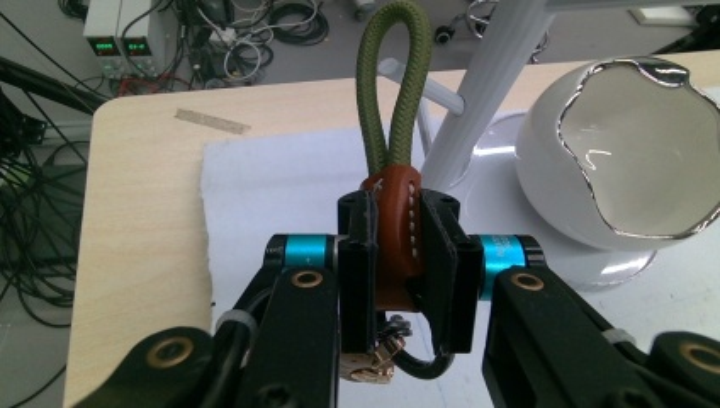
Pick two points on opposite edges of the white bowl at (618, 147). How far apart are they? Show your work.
Physical size ≈ 12.0 cm
Edge pixels: (618, 60), (618, 249)
Apparent size = 249 − 60 = 189 px
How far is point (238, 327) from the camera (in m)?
0.065
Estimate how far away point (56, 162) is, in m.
0.970
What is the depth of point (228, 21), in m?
1.330
